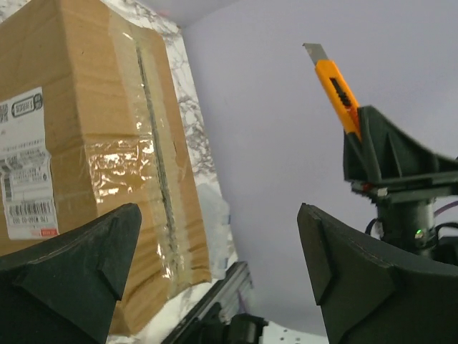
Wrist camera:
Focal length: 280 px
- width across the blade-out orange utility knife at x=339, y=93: 0.9 in.
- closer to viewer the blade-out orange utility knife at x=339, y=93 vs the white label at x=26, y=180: The white label.
